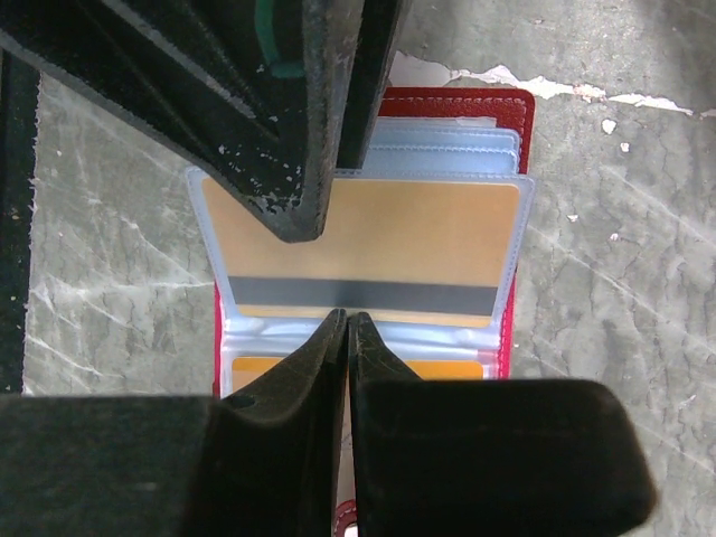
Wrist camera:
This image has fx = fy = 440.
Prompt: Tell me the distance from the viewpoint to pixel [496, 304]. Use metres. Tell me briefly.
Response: Roughly 0.142 m from the viewpoint.

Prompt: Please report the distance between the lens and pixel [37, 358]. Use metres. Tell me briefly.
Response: Estimated at 0.168 m.

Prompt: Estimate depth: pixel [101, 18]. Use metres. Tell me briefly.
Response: 0.069 m or so.

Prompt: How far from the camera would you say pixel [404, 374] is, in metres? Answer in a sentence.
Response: It's 0.090 m away.

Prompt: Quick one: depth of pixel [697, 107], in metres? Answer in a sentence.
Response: The depth is 0.137 m.

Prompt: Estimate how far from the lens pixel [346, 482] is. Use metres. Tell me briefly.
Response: 0.150 m or so.

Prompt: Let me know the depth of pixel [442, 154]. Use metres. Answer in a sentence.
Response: It's roughly 0.134 m from the lens.

